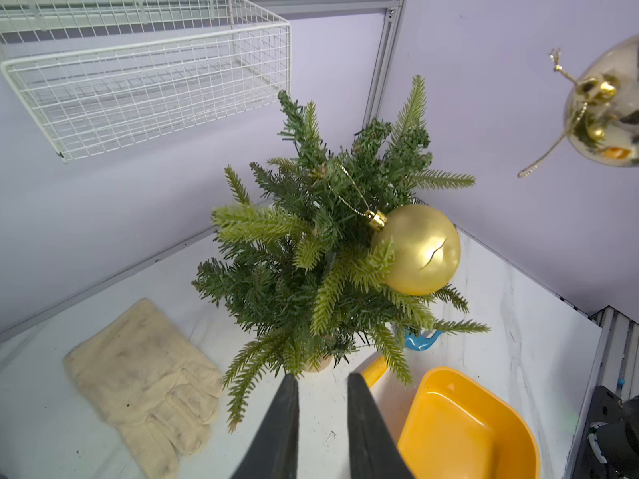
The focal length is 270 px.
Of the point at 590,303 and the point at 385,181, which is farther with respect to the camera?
the point at 590,303

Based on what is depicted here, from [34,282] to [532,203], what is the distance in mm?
984

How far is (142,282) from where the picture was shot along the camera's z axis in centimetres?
52.5

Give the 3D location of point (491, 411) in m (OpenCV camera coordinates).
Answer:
(0.263, 0.246, 0.404)

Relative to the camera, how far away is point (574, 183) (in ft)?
1.75

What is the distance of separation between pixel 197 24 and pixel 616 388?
910 mm

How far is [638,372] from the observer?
0.50m

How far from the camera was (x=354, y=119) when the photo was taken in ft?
2.60

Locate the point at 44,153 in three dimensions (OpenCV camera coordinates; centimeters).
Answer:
(-37.3, -10.9, 37.6)

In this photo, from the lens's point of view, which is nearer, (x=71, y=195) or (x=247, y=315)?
(x=247, y=315)

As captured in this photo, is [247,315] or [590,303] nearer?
[247,315]

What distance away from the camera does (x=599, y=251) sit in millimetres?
552

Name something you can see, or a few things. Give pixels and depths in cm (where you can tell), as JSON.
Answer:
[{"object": "matte gold ornament", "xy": [417, 248], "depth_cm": 15.9}, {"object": "shiny gold ornament", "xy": [635, 95]}, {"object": "cream glove", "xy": [145, 381], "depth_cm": 41.6}]

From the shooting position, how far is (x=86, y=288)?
525mm

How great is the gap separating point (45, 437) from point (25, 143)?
365 millimetres

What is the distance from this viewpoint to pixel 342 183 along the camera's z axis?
0.17 m

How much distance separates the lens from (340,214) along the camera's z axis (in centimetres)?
20.1

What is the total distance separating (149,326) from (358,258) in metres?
0.43
